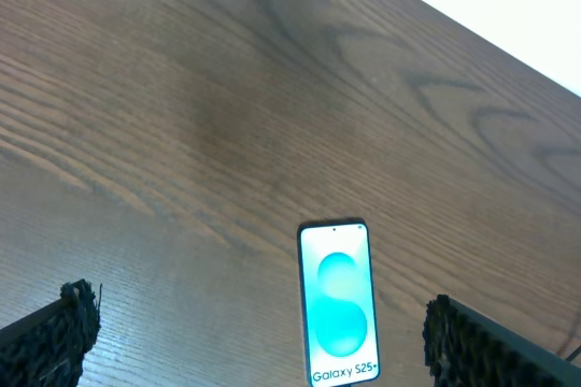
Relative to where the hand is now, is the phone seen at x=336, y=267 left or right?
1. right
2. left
1. right
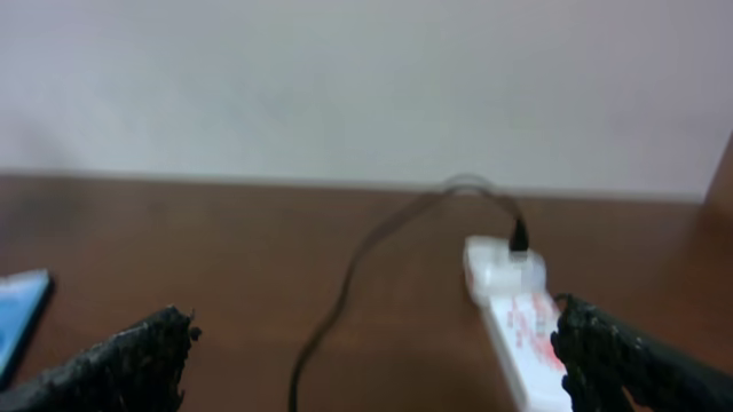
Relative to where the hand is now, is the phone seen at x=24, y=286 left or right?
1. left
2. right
1. left
